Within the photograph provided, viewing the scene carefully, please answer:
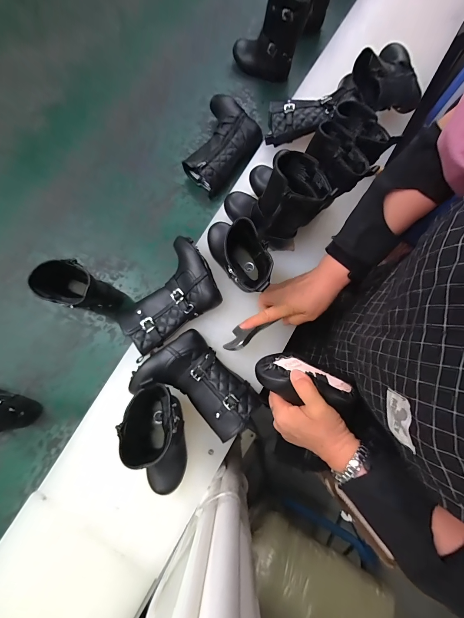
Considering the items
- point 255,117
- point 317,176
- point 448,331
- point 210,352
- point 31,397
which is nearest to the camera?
point 448,331

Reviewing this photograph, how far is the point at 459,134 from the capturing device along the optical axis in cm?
25.4

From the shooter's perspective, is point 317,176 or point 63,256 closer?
point 317,176

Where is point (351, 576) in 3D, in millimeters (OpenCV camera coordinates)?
(289, 646, 676)

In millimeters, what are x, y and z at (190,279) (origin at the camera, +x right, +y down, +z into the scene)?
(-70, -49, 467)

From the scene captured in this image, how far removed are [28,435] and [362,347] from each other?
0.59 m

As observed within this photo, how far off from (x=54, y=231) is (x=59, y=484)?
0.49 metres

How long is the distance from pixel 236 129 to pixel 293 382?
0.54m

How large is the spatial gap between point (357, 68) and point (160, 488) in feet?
2.56

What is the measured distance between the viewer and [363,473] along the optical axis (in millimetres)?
305

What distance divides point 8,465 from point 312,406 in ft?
1.81

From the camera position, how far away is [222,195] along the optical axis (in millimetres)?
615

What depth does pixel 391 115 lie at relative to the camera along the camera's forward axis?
0.59m

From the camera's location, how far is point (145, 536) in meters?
0.44

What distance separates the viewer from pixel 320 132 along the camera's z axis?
0.37 m

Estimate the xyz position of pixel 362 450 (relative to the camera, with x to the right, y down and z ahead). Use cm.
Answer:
(14.9, 16.2, 32.0)

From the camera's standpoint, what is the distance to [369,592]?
0.67m

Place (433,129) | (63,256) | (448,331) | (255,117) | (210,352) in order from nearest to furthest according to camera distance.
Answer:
(448,331)
(433,129)
(210,352)
(63,256)
(255,117)

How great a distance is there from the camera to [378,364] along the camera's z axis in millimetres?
283

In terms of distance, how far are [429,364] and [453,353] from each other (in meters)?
0.02

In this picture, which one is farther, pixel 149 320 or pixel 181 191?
pixel 181 191

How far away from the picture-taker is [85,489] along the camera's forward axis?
456 millimetres

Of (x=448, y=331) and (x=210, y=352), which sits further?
(x=210, y=352)
